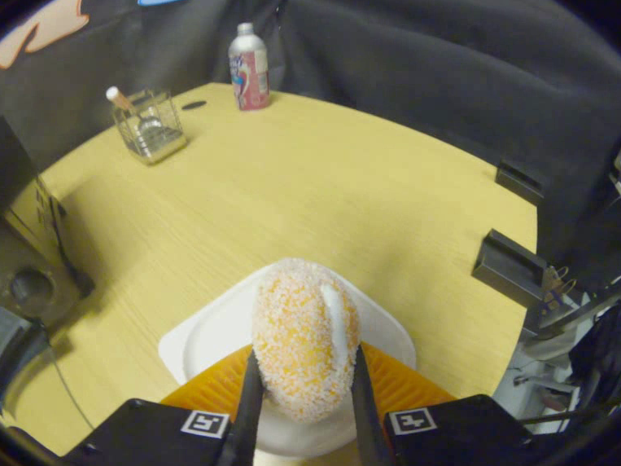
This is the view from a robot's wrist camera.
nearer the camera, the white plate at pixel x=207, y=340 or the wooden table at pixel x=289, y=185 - the white plate
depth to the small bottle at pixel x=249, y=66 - 345 mm
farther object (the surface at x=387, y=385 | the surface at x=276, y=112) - the surface at x=276, y=112
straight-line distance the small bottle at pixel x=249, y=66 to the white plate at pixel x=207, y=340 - 438 mm
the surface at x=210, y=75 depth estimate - 568 mm
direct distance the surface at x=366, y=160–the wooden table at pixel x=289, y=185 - 100 mm
